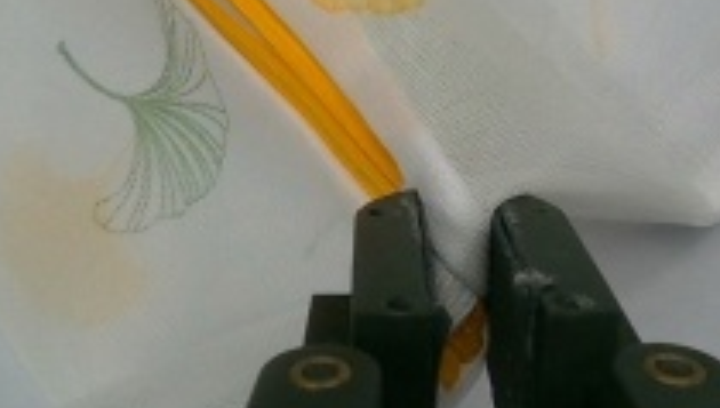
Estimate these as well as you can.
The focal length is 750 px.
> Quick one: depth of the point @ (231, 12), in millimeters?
About 165mm.
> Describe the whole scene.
Two black gripper fingers reach in from the bottom of the view, with white fabric bunched between them. The fabric has a green fan-shaped leaf and soft yellow-orange patches printed on it. A bright orange strip runs from the top of the view down to the left finger.
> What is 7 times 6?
7 times 6 is 42.
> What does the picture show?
A black gripper is closing around a fold of white fabric printed with leaves, next to an orange strip.
